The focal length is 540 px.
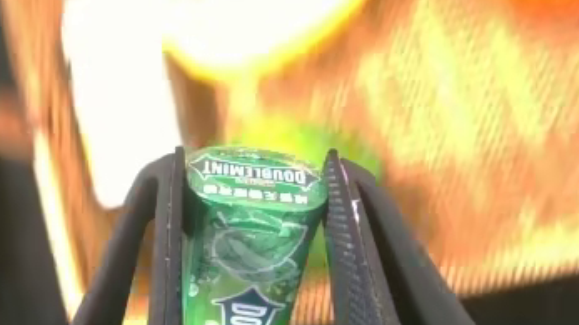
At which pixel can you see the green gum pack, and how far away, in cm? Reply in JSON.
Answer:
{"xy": [247, 287], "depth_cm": 11.8}

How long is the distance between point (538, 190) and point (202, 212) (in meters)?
0.190

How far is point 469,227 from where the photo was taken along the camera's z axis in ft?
0.828

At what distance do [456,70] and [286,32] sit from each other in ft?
0.262

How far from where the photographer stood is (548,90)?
0.843ft

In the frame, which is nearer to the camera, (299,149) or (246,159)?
(246,159)

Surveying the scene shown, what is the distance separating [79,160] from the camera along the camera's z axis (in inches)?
8.56

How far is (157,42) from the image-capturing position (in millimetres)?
226

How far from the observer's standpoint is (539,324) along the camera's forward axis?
0.807 feet

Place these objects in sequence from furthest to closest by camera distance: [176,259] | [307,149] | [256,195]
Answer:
[307,149], [256,195], [176,259]

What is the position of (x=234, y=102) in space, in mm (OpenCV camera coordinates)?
(-27, -29, 262)

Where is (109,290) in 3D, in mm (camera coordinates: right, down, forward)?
(-30, 22, 87)

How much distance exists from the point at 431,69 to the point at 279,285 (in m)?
0.169

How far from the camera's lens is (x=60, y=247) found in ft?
0.653

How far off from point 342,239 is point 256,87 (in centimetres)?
16.3

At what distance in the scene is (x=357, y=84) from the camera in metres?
0.260

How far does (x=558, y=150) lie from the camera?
255mm

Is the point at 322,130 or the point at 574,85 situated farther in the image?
the point at 574,85
